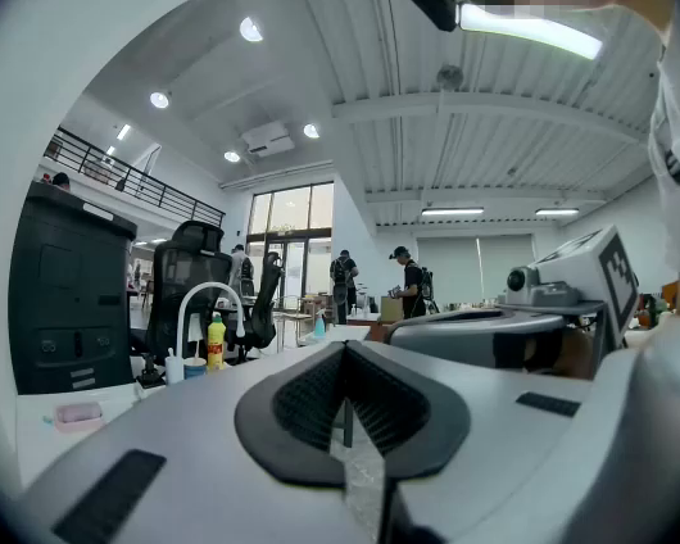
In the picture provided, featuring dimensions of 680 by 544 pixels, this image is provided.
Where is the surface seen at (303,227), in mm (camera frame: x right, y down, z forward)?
(-1096, -1310, 5576)

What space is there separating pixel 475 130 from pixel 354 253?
12.779 ft

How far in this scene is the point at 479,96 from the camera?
1.11 m

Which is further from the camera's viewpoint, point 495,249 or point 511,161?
point 495,249

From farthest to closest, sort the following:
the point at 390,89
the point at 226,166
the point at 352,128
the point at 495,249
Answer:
the point at 226,166 → the point at 495,249 → the point at 352,128 → the point at 390,89

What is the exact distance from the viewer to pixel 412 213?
4.29 meters

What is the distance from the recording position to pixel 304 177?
5.44 m

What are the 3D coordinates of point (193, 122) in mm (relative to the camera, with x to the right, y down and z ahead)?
(-3876, -3752, 3399)

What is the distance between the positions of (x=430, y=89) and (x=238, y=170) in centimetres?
632.7

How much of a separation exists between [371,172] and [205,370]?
10.000 ft

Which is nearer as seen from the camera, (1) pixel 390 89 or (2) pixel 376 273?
(1) pixel 390 89

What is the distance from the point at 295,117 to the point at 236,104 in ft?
4.74

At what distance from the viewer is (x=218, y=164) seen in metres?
5.05

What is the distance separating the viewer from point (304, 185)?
569.7cm

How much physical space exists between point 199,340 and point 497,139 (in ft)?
11.50

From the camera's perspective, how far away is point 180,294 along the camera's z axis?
0.87 metres

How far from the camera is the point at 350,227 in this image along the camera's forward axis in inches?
203.78

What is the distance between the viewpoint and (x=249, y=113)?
3462 millimetres

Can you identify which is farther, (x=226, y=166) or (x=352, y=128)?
(x=226, y=166)

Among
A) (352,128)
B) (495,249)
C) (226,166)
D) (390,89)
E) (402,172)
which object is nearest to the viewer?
(390,89)

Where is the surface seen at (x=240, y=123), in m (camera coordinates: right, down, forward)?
(-2.575, -3.697, 3.749)

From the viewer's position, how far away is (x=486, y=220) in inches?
174.12

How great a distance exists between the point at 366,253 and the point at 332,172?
2.62 m
